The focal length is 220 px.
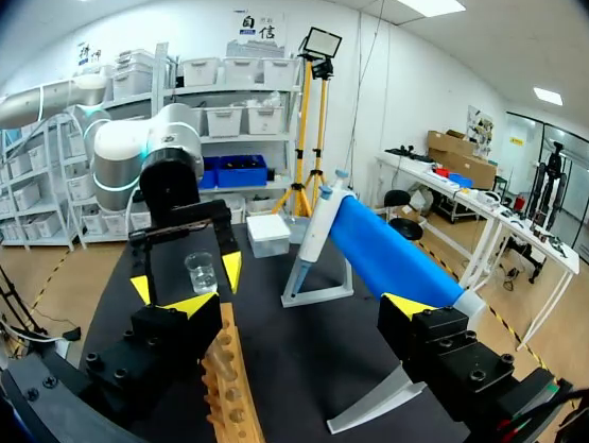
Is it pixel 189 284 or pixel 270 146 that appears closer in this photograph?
pixel 189 284

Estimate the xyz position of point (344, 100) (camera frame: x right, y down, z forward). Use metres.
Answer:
(0.556, -1.368, 2.227)

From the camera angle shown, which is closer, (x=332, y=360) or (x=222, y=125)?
(x=332, y=360)

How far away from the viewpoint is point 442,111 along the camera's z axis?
2600 millimetres

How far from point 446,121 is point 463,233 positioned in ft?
5.867

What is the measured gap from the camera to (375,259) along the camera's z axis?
23.3 cm

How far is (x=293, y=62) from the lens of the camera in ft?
4.809

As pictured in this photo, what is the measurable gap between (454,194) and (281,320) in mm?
1692

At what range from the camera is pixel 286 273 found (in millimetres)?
557

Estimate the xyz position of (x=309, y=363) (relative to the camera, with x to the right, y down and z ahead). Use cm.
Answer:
(2.4, 24.9, 33.5)

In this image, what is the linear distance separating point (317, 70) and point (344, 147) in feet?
3.366

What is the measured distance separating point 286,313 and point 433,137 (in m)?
3.165

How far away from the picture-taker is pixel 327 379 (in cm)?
30.4

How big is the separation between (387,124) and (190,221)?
290.0 centimetres

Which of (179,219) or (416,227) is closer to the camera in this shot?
(179,219)

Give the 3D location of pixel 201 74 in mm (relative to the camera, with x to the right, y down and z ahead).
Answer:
(-728, -1115, 1341)

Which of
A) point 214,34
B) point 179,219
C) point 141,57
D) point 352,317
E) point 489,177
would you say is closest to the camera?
point 179,219

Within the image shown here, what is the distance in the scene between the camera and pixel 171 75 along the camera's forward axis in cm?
151.1

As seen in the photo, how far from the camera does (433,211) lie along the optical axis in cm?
293.7

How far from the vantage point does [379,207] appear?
2920mm

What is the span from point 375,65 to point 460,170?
1748mm

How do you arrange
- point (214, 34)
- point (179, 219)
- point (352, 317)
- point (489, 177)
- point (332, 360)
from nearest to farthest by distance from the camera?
point (179, 219) → point (332, 360) → point (352, 317) → point (214, 34) → point (489, 177)

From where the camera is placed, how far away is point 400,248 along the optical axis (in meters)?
0.202
